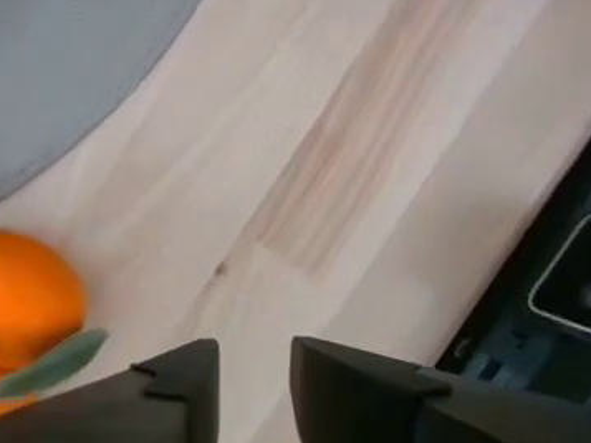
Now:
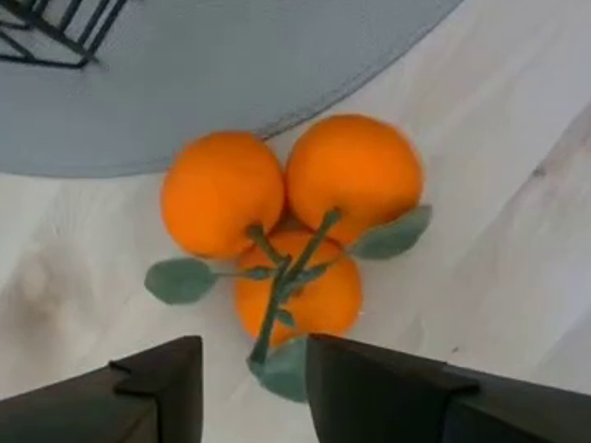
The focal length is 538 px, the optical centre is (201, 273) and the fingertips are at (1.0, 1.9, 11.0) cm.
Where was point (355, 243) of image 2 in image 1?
out of view
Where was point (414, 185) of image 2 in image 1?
[72, 308]
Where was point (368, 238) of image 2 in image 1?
[12, 378]
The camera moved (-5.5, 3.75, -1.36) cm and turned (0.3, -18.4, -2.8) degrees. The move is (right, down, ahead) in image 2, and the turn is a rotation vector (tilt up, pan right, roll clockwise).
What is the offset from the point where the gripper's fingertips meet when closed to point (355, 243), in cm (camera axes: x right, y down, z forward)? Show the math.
Same point in image 1: out of view, so can't triangulate
Depth by eye ≈ 16.8 cm
Right of the camera = (x - centre x) * depth / focal length = (355 - 201) * 16.8 / 538 = 4.8 cm
Down from the camera = (y - centre y) * depth / focal length = (243 - 273) * 16.8 / 538 = -0.9 cm
Offset = (right, down, depth) - fingertips = (4.8, -0.9, 16.8) - (1.0, 1.9, 11.0) = (3.8, -2.8, 5.8) cm
Would the fingertips close on that exact spot? no
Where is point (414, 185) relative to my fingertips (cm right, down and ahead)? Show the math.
Same point in image 1: (72, 308)
Lens distortion: small
Without the rotation = (72, 308) rotated by (-0.3, 18.4, 2.8) degrees = (246, 308)
Shift in x = 246 - 414 = -168 px
Pixels from centre = 246 - 201 = 45 px
Depth = (focal length * move right - pixels from centre * move ahead) / shift = (538 * (-5.5) - 45 * (-1.36)) / (-168) = (-2959 - (-61.2)) / (-168) = -2897.8 / (-168) = 17.2 cm
Right of the camera = (x - centre x) * depth / focal length = (414 - 201) * 17.2 / 538 = 6.8 cm
Down from the camera = (y - centre y) * depth / focal length = (185 - 273) * 17.2 / 538 = -2.8 cm
Offset = (right, down, depth) - fingertips = (6.8, -2.8, 17.2) - (1.0, 1.9, 11.0) = (5.8, -4.7, 6.2) cm
Would the fingertips close on that exact spot? no
